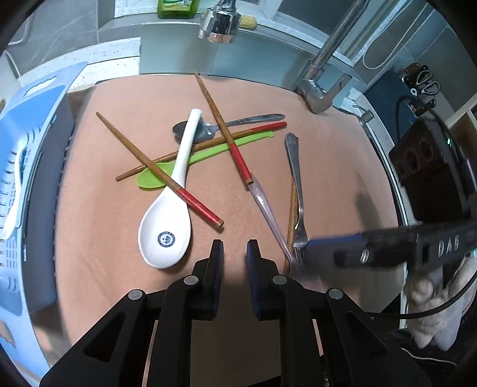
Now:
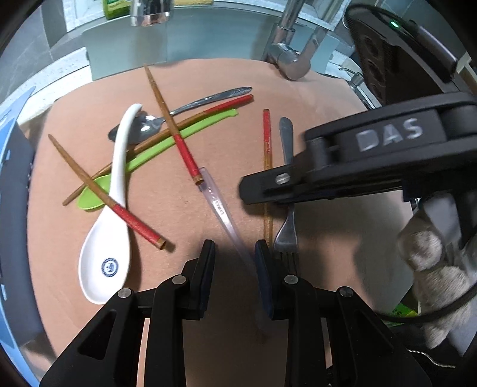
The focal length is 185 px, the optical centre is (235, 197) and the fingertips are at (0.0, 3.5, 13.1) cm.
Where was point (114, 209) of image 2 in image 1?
[178, 191]
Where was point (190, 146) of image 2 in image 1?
[241, 154]
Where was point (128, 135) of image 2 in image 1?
[194, 133]
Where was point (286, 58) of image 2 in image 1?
[314, 95]
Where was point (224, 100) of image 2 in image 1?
[265, 123]
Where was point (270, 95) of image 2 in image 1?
[297, 124]
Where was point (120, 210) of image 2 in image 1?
[184, 193]
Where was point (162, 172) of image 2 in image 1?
[216, 171]
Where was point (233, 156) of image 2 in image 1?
[271, 169]
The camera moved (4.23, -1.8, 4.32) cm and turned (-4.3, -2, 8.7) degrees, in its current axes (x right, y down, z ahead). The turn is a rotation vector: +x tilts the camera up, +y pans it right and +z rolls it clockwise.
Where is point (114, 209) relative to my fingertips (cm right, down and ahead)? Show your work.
Match in image 1: (178, 191)
Lens distortion: too large to triangulate
Estimated depth ≈ 11.2 cm
Right of the camera ≈ -8.7 cm
Down from the camera ≈ 0.8 cm
From the fingertips = (right, down, depth) - fingertips = (-8.7, 0.8, 11.2) - (0.0, 3.5, 13.1) = (-8.7, -2.7, -1.9) cm
Would closing now pinch that exact spot? no
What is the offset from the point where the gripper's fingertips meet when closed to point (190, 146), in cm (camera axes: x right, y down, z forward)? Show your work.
Match in image 1: (241, 154)
Lens distortion: small
Corrected for the turn = (241, 154) rotated by (4.3, 2, -8.7) degrees = (240, 138)
Disparity in x = 240 - 190 = 50 px
Pixels from centre = 240 - 235 = 5 px
Depth = (focal length · move right - pixels from centre · move ahead) / disparity = (185 · 4.23 - 5 · 4.32) / 50 = (782.55 - 21.6) / 50 = 760.95 / 50 = 15.2 cm
Right of the camera ≈ -3.9 cm
Down from the camera ≈ -4.5 cm
From the fingertips = (right, down, depth) - fingertips = (-3.9, -4.5, 15.2) - (0.0, 3.5, 13.1) = (-3.9, -8.0, 2.1) cm
Would closing now pinch that exact spot? no
